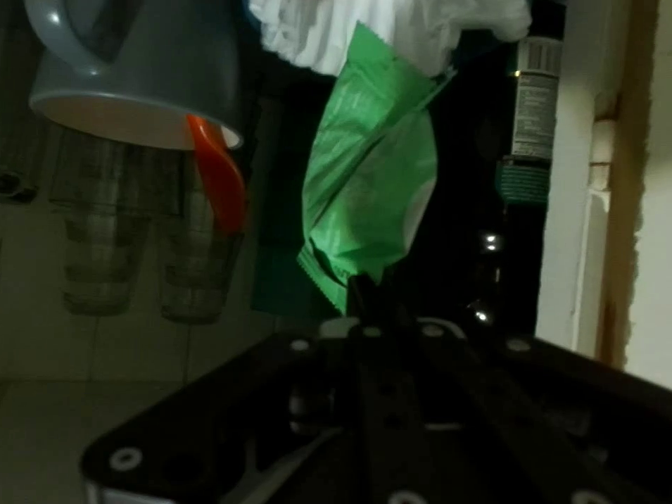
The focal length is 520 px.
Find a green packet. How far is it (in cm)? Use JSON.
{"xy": [373, 155], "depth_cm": 15.5}
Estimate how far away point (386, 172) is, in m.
0.156
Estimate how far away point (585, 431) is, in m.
0.107
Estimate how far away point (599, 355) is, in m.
0.195
